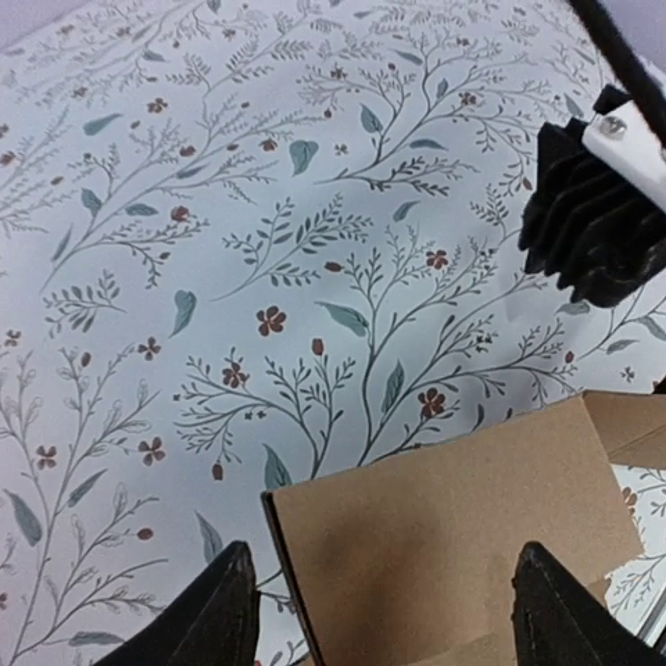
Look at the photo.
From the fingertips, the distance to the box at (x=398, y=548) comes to 2.7 cm.
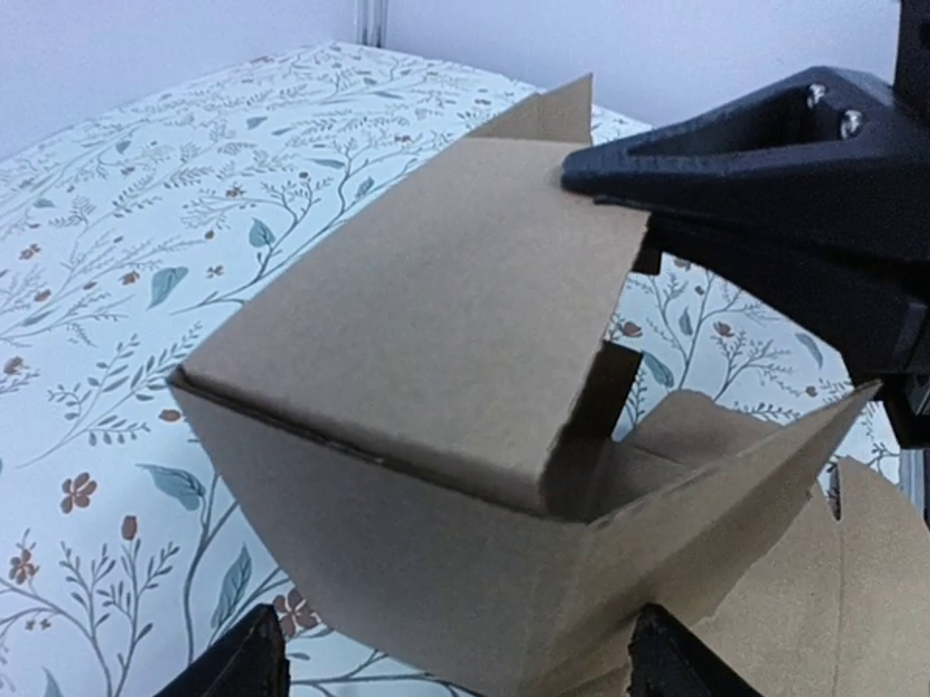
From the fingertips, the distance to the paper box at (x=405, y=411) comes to 5.6 cm.
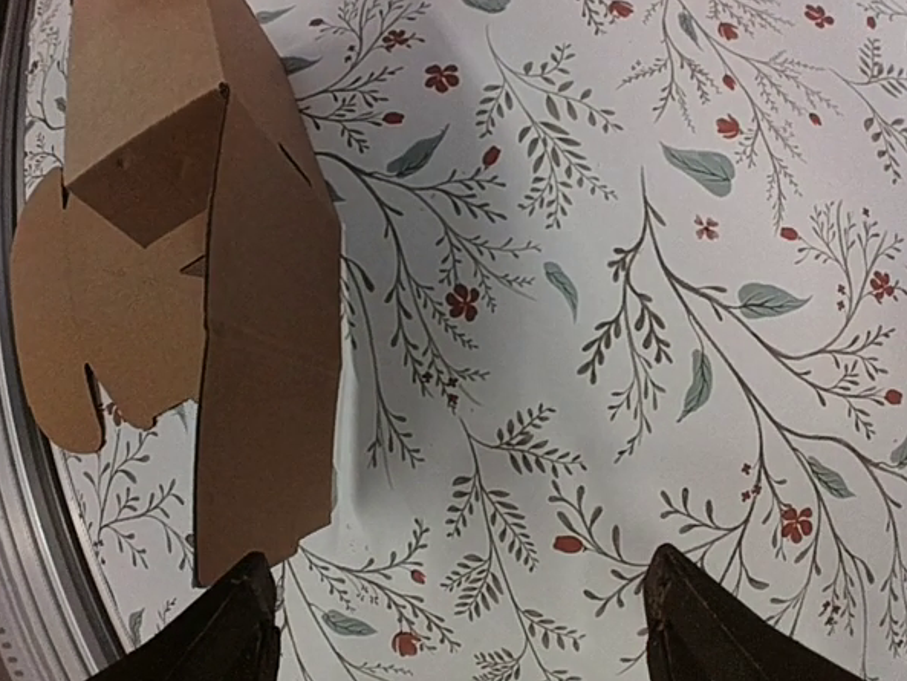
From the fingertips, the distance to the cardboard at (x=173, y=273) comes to 20.5 cm.
